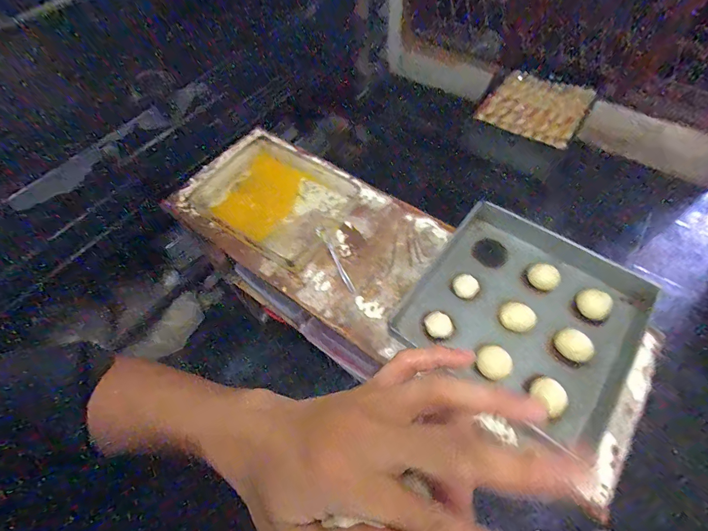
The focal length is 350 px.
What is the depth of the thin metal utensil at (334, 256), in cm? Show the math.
Opposite edges: (318, 227), (356, 294)
Physical size ≈ 19.2 cm
Apparent size = √((356 − 318)² + (294 − 227)²) = 77 px
Depth = focal length × physical size / apparent size = 350 × 19.2 / 77 = 87.3 cm
